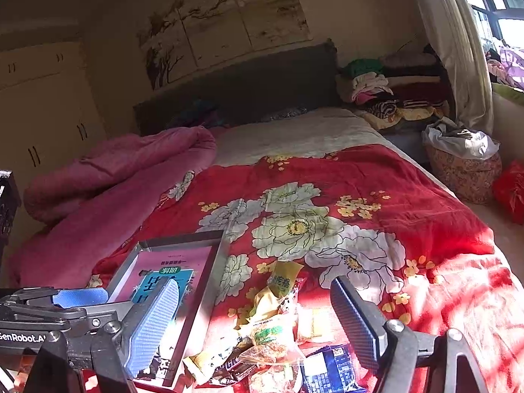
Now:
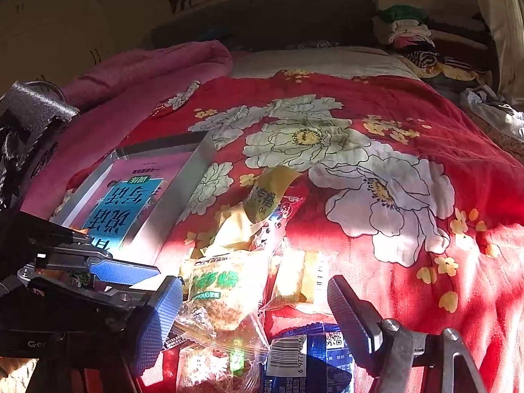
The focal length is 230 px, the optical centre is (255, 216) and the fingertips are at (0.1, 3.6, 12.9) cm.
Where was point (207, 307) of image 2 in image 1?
[268, 346]
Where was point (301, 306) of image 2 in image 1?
[315, 339]
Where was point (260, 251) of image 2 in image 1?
[287, 313]
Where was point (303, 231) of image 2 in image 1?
[308, 297]
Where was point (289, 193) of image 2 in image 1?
[297, 277]
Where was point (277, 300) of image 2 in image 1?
[301, 338]
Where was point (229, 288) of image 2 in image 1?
[279, 334]
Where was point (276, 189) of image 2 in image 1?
[290, 276]
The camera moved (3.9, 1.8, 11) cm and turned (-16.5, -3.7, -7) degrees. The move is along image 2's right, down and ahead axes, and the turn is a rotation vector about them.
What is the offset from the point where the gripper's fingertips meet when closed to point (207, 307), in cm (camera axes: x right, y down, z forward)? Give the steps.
In image 1: (268, 346)
Lens distortion: noticeable, but triangulation still works here
With the camera's turn undone = (268, 346) rotated by (16.5, 3.7, 7) degrees = (270, 271)
Parallax in x = 270 - 207 = 63 px
Pixels from centre = 270 - 255 = 15 px
Depth = (focal length * move right - pixels from centre * move ahead) / parallax = (230 * 3.9 - 15 * 11) / 63 = (897 - 165) / 63 = 732 / 63 = 11.6 cm
Right of the camera ≈ -2.6 cm
Down from the camera ≈ 4.9 cm
Offset = (right, down, depth) - fingertips = (-2.6, 4.9, 11.6) - (0.1, 3.6, 12.9) = (-2.7, 1.3, -1.3) cm
Is that point where the fingertips would close? maybe
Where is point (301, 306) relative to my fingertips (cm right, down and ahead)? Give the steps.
In image 1: (315, 339)
Lens distortion: too large to triangulate
Depth by eye ≈ 13.5 cm
Right of the camera ≈ 2.9 cm
Down from the camera ≈ 5.6 cm
Offset = (right, down, depth) - fingertips = (2.9, 5.6, 13.5) - (0.1, 3.6, 12.9) = (2.8, 2.0, 0.6) cm
Is that point where the fingertips would close? no
